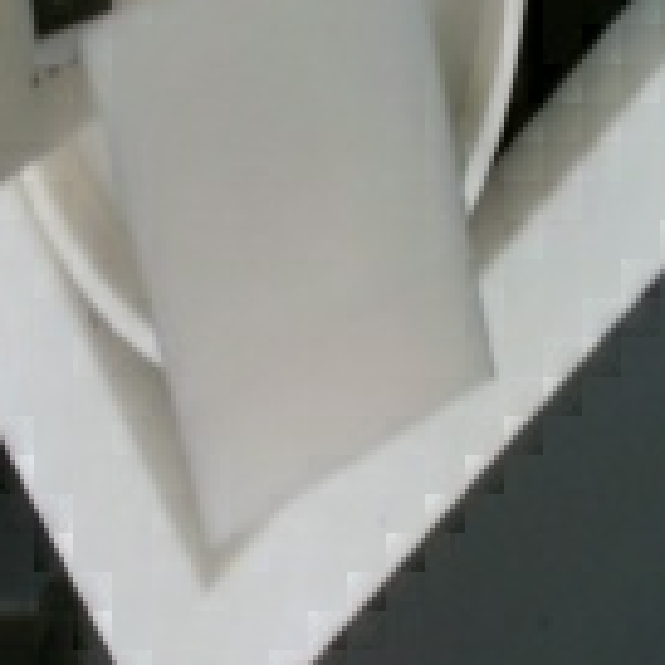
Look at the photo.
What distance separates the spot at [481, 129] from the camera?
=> The spot at [481, 129] sits about 5.8 in away.
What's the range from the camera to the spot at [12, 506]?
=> It's 7.4 in away.
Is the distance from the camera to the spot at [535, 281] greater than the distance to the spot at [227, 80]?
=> yes
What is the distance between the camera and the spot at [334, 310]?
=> 3.4 in.
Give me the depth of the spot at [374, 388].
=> The depth is 3.5 in.
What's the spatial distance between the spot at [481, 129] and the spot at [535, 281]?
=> Straight line: 0.8 in.
